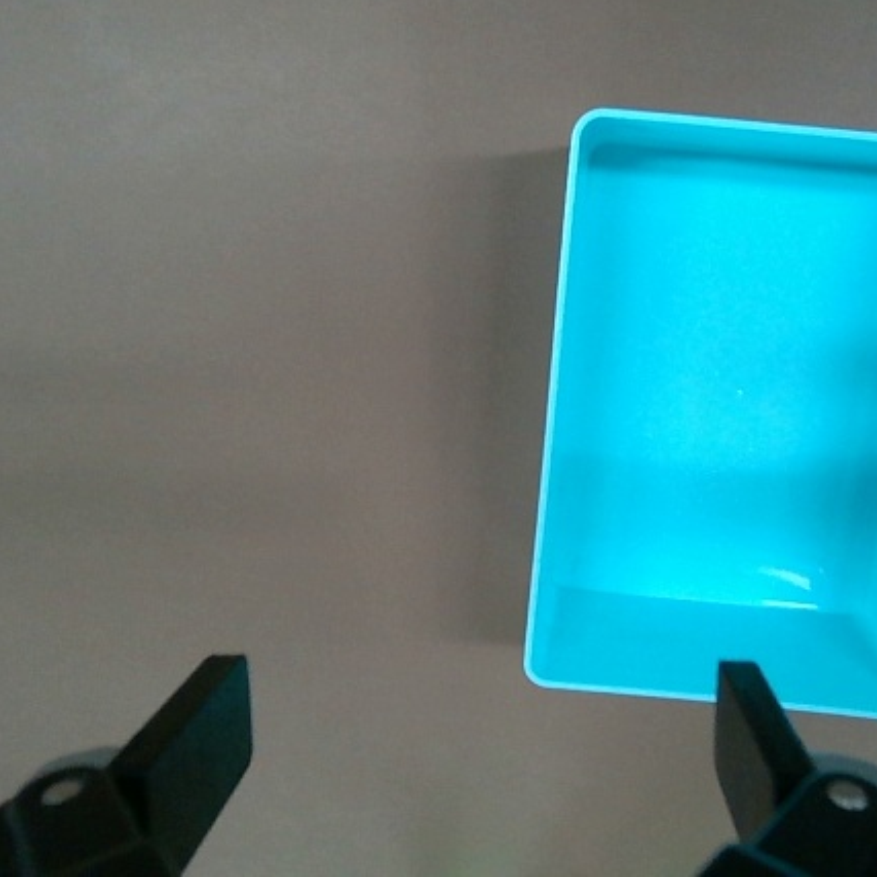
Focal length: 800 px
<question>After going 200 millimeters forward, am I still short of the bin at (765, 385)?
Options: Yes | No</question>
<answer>Yes</answer>
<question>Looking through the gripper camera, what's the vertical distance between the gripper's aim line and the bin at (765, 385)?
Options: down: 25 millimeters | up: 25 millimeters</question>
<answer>up: 25 millimeters</answer>
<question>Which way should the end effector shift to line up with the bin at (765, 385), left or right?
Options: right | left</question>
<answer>right</answer>
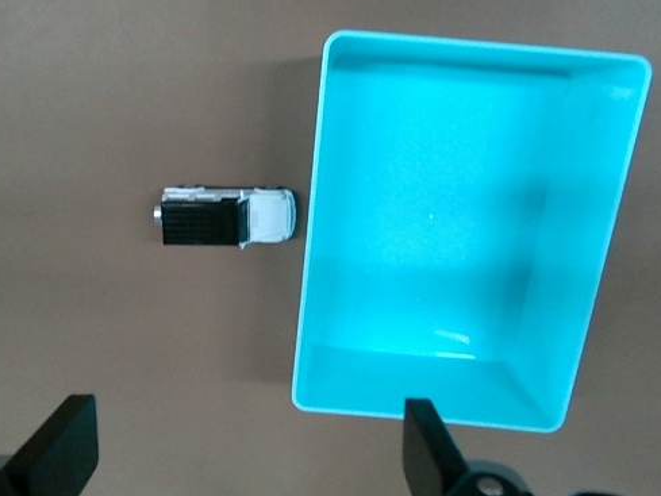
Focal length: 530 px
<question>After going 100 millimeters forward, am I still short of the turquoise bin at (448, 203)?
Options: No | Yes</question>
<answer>Yes</answer>
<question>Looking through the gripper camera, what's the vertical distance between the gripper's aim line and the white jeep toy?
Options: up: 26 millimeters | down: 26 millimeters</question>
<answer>up: 26 millimeters</answer>
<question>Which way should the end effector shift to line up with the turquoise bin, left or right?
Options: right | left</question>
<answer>right</answer>
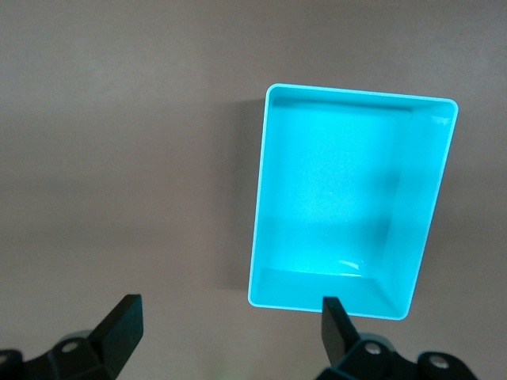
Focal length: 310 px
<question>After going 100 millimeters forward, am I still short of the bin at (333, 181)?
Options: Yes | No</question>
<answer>Yes</answer>
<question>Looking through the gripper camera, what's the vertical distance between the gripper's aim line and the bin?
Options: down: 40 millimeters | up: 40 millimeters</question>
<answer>up: 40 millimeters</answer>
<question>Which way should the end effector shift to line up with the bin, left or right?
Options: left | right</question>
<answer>right</answer>
